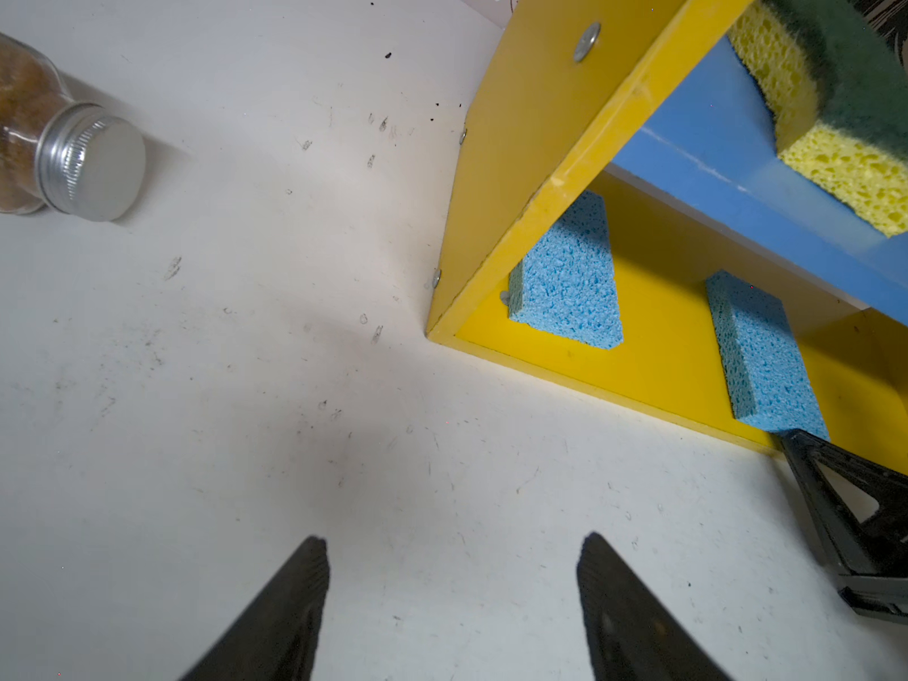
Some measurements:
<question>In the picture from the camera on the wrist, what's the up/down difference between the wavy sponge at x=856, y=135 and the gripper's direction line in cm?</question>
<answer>up 8.5 cm</answer>
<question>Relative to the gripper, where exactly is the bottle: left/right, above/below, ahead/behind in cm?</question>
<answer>left 15.7 cm / up 8.1 cm / forward 9.3 cm</answer>
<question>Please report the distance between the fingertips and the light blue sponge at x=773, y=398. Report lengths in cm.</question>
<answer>29.8 cm</answer>
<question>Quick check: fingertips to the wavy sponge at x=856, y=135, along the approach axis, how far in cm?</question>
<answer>7.4 cm</answer>
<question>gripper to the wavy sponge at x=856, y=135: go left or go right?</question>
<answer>right</answer>
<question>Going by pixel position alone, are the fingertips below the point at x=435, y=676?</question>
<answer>no</answer>
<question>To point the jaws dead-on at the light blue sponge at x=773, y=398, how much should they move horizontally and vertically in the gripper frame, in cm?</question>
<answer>right 23.7 cm / down 7.7 cm</answer>
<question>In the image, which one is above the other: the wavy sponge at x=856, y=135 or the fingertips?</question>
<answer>the wavy sponge at x=856, y=135</answer>
